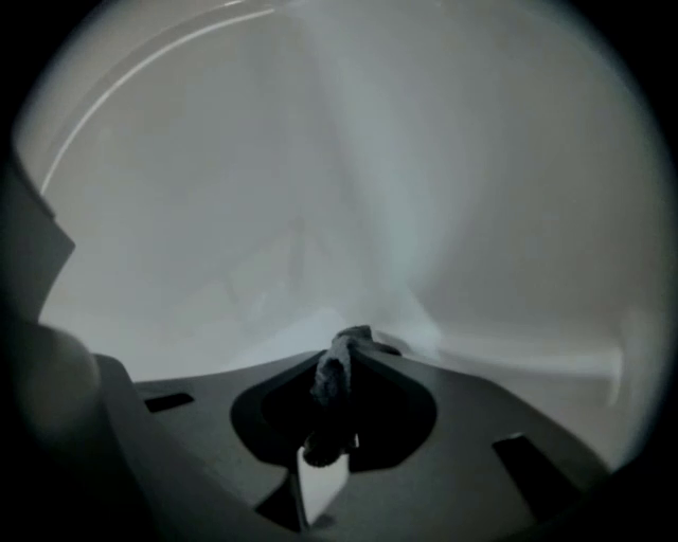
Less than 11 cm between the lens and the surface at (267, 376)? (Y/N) Y
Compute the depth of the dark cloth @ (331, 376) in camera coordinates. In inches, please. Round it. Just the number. 3
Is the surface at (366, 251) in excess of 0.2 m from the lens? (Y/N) N
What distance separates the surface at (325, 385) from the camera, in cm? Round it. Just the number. 8
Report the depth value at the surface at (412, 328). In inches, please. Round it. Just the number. 4
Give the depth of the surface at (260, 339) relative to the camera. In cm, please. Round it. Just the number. 12
